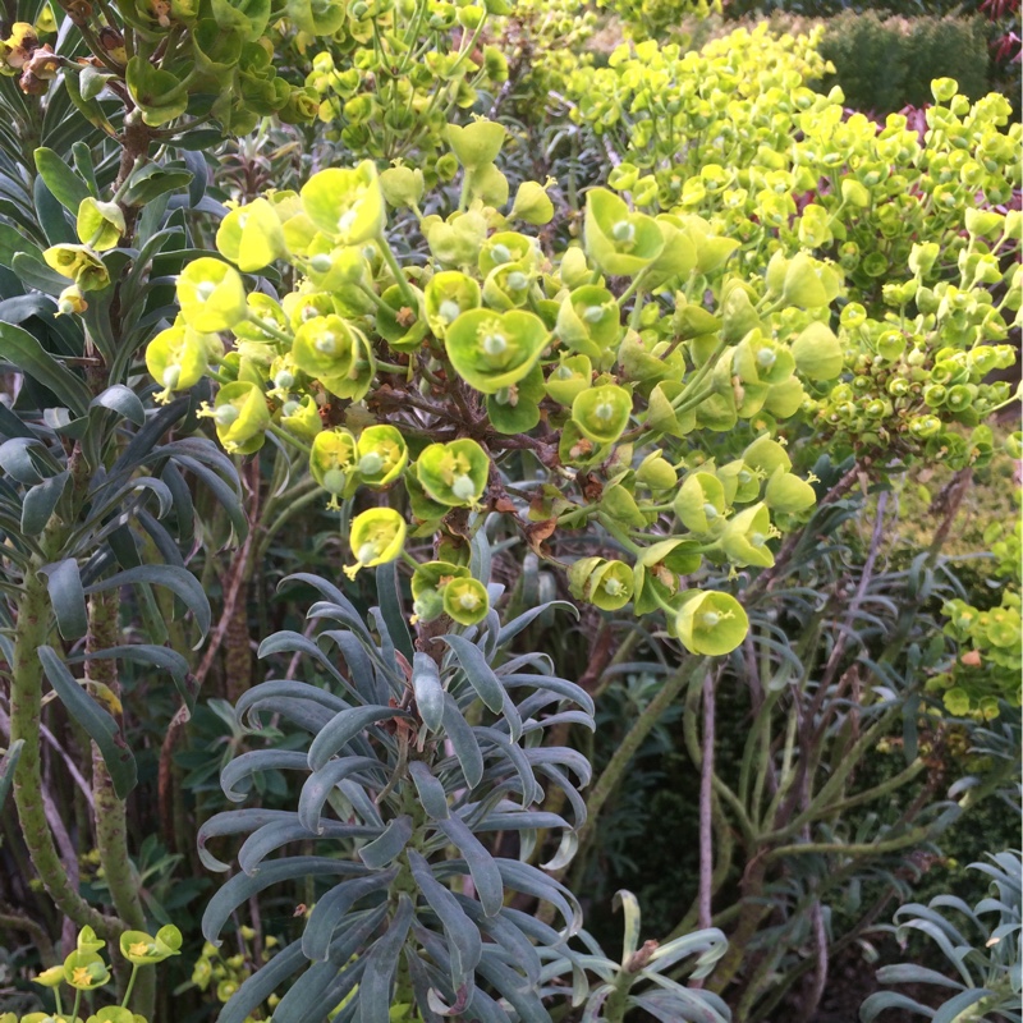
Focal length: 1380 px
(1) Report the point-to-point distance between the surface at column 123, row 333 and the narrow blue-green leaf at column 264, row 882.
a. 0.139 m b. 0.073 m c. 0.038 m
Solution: a
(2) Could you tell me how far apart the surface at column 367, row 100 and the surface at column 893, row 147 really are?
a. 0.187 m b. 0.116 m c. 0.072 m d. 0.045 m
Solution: a
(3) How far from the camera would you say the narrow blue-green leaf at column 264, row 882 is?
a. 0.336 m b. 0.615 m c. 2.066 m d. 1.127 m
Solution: a
